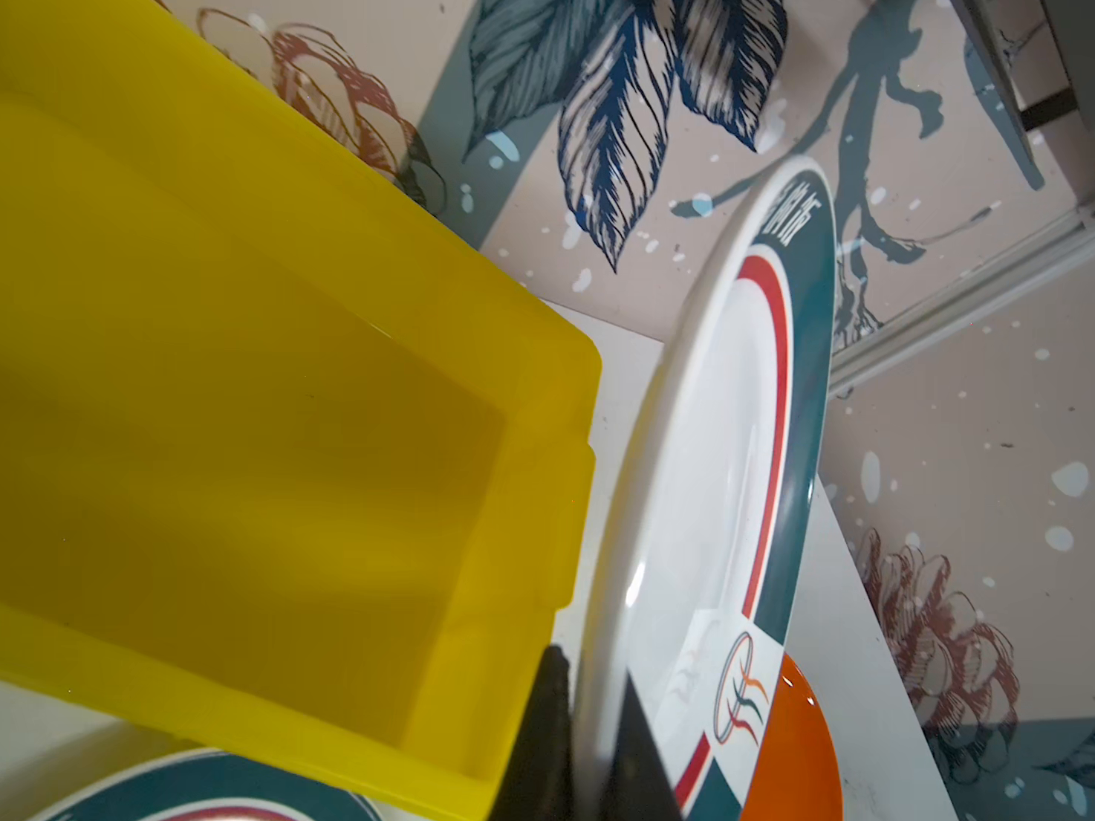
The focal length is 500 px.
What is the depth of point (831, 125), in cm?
42.5
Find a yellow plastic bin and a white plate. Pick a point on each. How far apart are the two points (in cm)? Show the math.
Yellow plastic bin: at (231, 417), depth ≈ 26.4 cm
White plate: at (767, 293), depth ≈ 15.1 cm
Offset across the image ≈ 24.4 cm
Depth offset = 26.4 - 15.1 = 11.3 cm
Total distance = √(offset across the image² + depth offset²) = √(24.4² + 11.3²) = 26.9 cm
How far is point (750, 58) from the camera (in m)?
0.367
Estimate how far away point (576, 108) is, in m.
0.370
